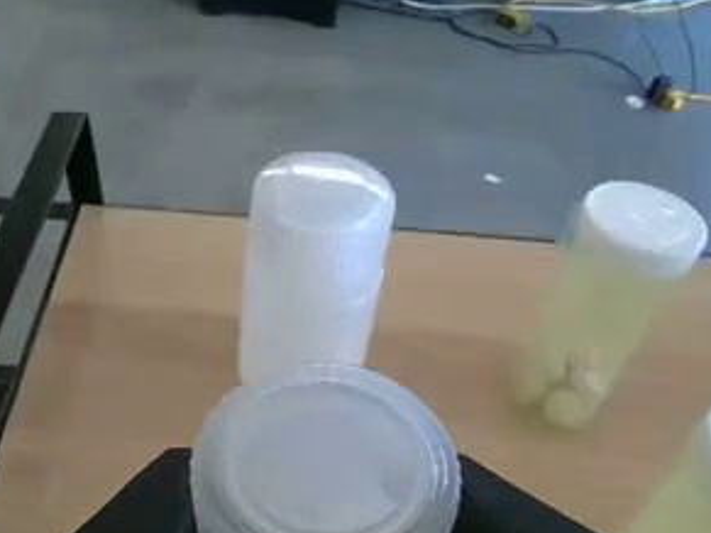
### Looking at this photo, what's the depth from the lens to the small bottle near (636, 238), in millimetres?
about 170 millimetres

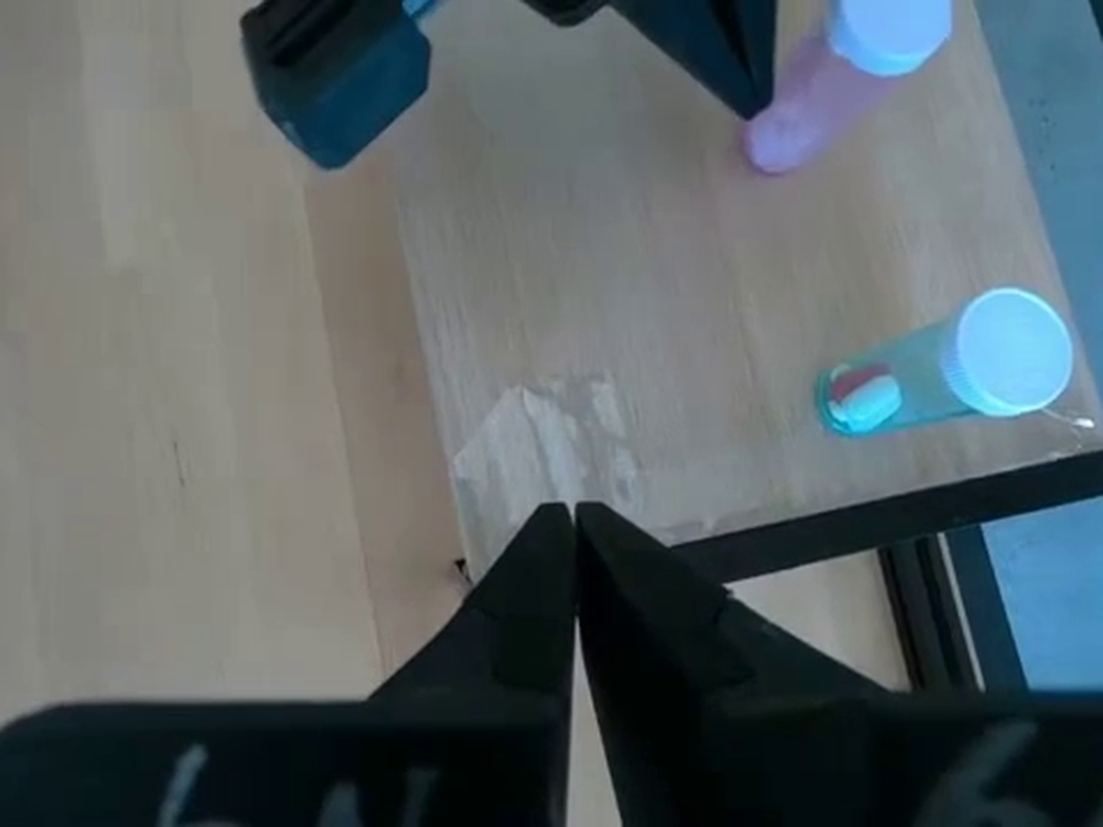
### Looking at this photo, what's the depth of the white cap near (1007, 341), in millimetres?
about 157 millimetres

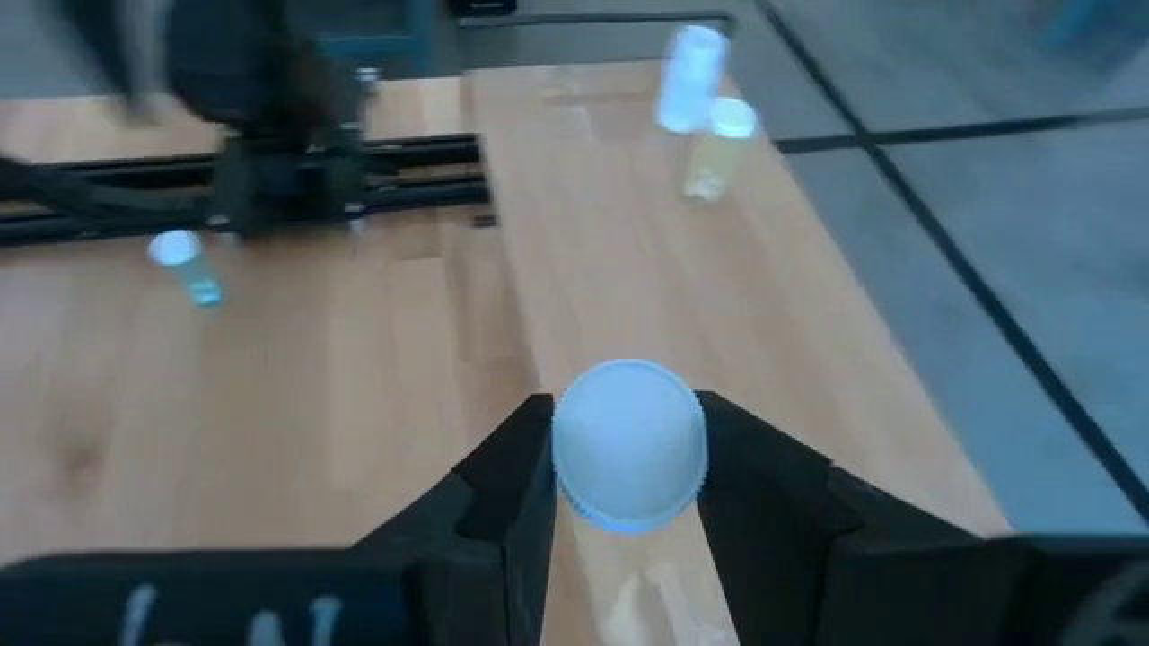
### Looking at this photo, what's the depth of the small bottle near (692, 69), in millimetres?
about 365 millimetres

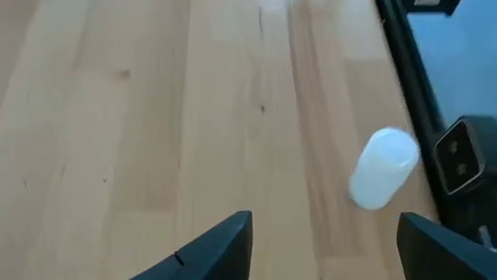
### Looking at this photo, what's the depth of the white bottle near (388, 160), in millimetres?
about 213 millimetres

